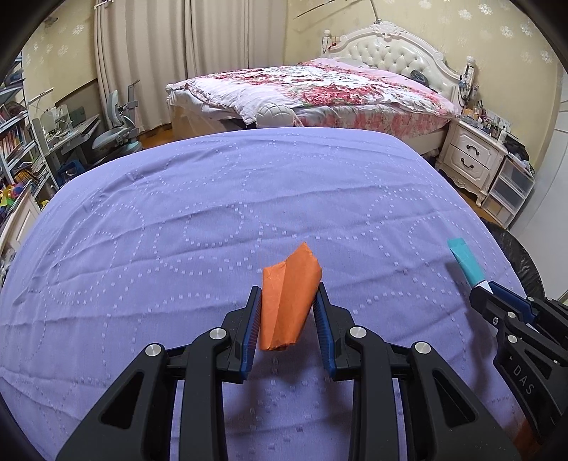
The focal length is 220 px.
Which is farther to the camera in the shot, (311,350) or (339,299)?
(339,299)

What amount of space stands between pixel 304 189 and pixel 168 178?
176mm

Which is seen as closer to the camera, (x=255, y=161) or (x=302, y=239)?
(x=302, y=239)

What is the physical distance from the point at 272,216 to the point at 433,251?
157 mm

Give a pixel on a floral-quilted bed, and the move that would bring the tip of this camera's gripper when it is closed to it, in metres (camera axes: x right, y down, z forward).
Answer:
(318, 89), offset (0.113, -0.561, 0.503)

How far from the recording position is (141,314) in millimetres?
128

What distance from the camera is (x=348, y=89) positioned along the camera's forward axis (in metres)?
0.674

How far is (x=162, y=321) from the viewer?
0.127m

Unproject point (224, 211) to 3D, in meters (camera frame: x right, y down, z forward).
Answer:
(-0.060, -0.025, 0.203)

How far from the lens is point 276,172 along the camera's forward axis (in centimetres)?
25.1

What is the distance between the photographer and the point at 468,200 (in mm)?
1309

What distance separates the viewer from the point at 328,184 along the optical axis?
234mm

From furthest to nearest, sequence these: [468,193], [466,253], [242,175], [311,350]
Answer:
[468,193], [242,175], [466,253], [311,350]

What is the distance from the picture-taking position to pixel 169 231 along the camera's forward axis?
0.608ft

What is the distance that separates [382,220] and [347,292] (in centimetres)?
9.0

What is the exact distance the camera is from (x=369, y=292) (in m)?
0.147

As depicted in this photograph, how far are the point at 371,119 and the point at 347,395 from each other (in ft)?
2.828

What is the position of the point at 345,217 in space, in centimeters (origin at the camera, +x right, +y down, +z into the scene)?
(5.5, -1.9, 19.9)
